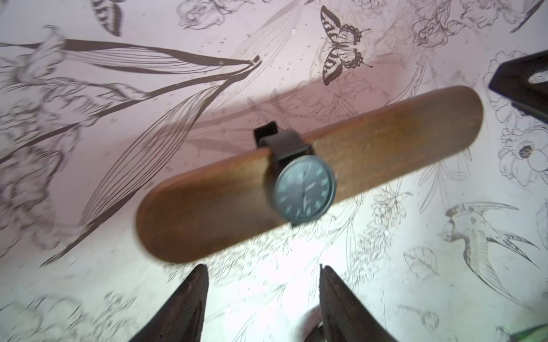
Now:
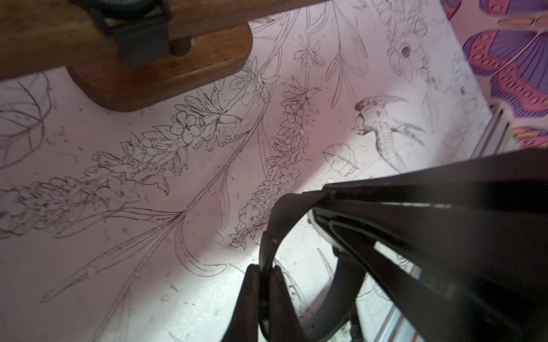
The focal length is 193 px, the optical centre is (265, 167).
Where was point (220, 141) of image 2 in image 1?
[317, 235]
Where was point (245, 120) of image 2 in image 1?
[338, 218]
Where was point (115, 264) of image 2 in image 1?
[240, 311]
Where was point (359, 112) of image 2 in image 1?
[449, 218]
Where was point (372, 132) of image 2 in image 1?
[462, 240]
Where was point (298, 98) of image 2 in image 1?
[388, 201]
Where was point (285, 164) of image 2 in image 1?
[366, 260]
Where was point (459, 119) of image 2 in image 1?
out of view
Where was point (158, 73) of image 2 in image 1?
hidden
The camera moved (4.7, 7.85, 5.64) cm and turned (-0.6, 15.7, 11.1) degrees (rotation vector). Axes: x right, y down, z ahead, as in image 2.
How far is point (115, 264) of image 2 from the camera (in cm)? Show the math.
Match in image 1: (240, 311)
Lens distortion: small, but non-square pixels can throw off triangulation
Estimated depth ≈ 12.2 cm
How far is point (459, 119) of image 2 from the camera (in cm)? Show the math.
Match in image 1: out of view, so can't triangulate
Estimated depth ≈ 32.0 cm
